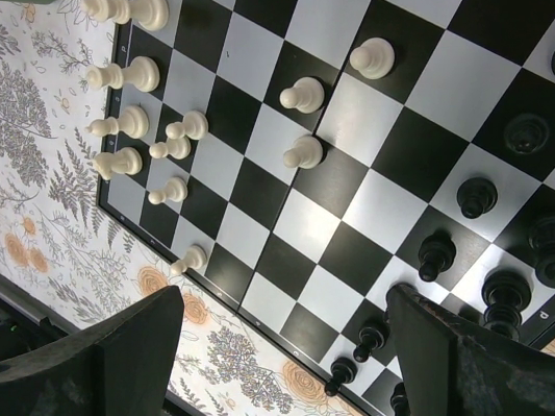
Would someone who claims the white pawn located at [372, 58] lies left of the image centre be mistaken?
yes
Which side of the image is free of the white pawn, right or left?
left
